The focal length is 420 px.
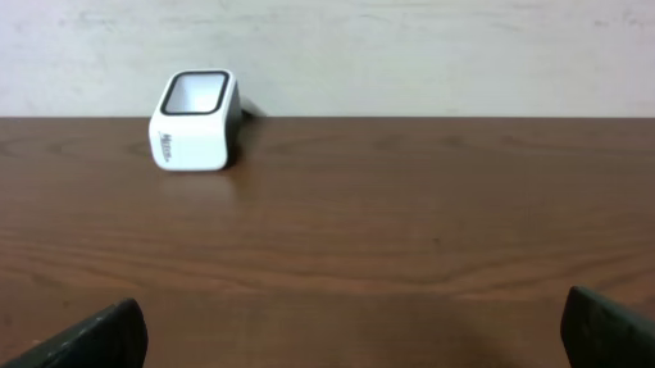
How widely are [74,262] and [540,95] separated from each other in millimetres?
577

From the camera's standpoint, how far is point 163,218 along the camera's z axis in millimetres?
421

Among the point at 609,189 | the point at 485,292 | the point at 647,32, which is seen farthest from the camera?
the point at 647,32

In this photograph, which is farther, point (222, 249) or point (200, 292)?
point (222, 249)

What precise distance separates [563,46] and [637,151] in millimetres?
160

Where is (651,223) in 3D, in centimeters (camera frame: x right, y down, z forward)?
(30.1, 3.7, 37.0)

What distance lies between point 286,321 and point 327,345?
38 mm

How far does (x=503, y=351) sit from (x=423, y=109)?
383mm

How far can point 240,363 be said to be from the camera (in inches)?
10.90

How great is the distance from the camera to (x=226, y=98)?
19.11 inches

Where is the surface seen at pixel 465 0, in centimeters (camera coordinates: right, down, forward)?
(17.2, -22.7, 50.4)

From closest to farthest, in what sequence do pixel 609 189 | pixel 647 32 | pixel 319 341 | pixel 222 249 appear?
pixel 319 341
pixel 222 249
pixel 609 189
pixel 647 32

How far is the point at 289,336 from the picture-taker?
0.292 m

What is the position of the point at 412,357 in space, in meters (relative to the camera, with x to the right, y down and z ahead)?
(0.056, 0.114, 0.271)

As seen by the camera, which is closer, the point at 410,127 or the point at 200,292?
the point at 200,292

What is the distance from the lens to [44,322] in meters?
0.316

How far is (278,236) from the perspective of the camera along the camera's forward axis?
38.7cm

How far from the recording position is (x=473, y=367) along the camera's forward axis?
10.32 inches

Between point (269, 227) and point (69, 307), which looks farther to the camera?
point (269, 227)

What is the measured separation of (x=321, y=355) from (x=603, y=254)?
0.824ft

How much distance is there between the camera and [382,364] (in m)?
0.268

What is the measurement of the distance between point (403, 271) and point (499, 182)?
0.579ft

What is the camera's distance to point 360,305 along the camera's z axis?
12.25 inches
